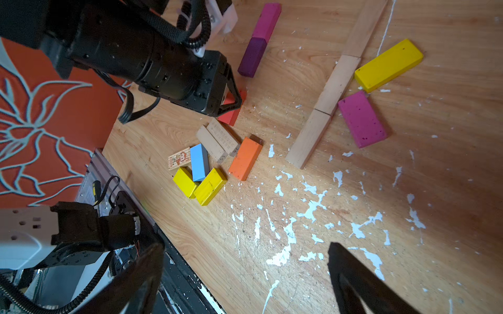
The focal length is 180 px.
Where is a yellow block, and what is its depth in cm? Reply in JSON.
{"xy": [402, 57], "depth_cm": 20.4}
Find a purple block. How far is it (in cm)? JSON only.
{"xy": [364, 124], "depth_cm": 20.9}
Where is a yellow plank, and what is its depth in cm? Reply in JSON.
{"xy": [182, 178], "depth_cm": 33.0}
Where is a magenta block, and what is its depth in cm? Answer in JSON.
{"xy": [266, 23], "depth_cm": 30.6}
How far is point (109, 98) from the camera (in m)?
0.509
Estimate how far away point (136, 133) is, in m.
0.453
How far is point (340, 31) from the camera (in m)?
0.254
